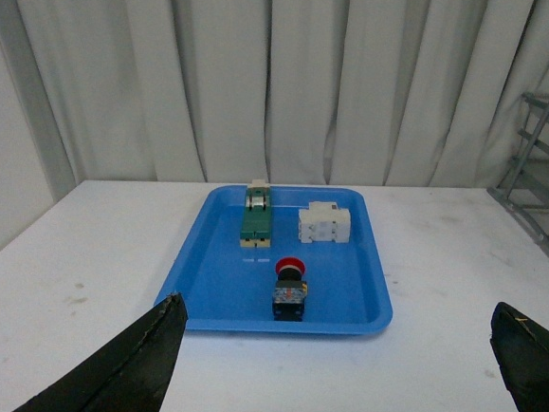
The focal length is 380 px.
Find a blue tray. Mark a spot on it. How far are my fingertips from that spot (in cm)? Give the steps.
Where the fingertips would meet: at (331, 298), depth ≈ 10.2 cm
Blue tray: at (224, 279), depth ≈ 50.3 cm
Ahead = object depth - fingertip depth = 50.3 - 10.2 = 40.1 cm
Right of the fingertips ≈ -10.7 cm
Down from the fingertips ≈ 5.9 cm
Distance = √(ahead² + right² + down²) = √(40.1² + (-10.7)² + 5.9²) = 41.9 cm
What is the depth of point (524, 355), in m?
0.086
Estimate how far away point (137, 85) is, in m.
0.630
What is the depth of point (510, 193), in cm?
71.0
